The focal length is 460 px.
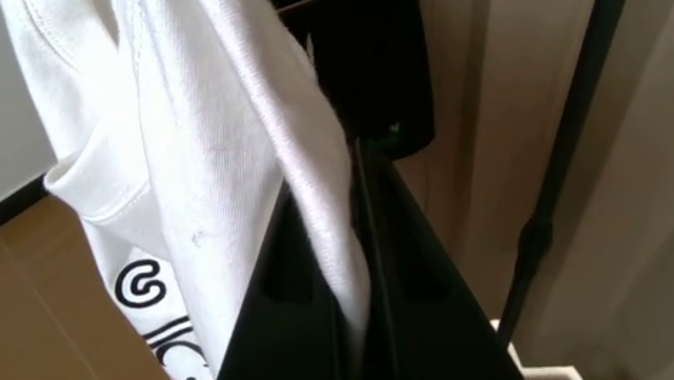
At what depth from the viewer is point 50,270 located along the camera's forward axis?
5.002 ft

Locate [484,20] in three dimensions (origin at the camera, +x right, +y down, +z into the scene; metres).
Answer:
(0.212, -0.243, 0.669)

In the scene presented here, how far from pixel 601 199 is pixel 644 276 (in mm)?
192

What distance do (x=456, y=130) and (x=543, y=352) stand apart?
2.155 ft

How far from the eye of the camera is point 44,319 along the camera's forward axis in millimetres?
1397

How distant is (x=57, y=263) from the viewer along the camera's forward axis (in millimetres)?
1543

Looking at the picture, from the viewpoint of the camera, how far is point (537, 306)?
1024mm

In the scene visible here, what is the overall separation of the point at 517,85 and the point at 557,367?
0.818 metres

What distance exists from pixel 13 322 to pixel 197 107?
5.485 ft

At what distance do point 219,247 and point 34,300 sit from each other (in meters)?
1.659

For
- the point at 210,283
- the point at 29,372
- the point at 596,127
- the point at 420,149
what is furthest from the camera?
the point at 29,372

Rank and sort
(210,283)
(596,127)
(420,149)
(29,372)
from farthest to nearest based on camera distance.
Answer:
(29,372) > (420,149) > (596,127) > (210,283)

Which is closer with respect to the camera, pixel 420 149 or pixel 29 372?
pixel 420 149

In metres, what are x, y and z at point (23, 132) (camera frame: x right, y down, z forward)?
(-1.175, -0.215, 1.621)

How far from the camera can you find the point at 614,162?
0.678 metres

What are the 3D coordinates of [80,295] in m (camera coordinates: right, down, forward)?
(-0.846, 0.348, 1.457)

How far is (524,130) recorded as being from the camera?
77.3 cm

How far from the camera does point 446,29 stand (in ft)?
2.385

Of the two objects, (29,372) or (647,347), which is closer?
(647,347)

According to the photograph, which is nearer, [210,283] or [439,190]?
[210,283]

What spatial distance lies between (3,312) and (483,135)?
61.06 inches

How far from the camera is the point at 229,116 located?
0.412 feet

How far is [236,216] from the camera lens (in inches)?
5.21
